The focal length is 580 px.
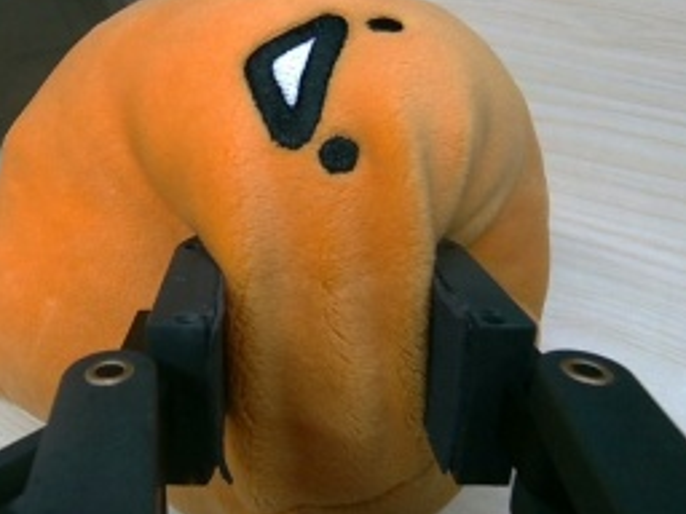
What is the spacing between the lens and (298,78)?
0.264 ft

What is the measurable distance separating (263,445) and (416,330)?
2.8 cm

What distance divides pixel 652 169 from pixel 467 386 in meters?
0.205

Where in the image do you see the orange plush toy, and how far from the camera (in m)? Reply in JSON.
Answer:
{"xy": [261, 239], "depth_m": 0.079}

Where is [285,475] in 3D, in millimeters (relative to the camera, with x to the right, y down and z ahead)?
(-9, 33, 88)

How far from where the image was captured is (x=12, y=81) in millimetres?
247

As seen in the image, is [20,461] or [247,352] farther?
[247,352]

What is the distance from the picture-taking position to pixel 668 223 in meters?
0.230

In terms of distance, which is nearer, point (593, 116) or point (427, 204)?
point (427, 204)

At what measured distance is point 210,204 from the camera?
0.080m

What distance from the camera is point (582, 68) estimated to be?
27.8 centimetres

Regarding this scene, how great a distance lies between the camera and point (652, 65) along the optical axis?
27.6 centimetres

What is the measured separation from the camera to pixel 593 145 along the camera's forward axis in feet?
0.830

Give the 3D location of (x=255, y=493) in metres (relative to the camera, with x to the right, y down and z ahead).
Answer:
(-0.013, 0.036, 0.089)

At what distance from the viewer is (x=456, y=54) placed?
0.089m

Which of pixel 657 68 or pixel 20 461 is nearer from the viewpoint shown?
pixel 20 461
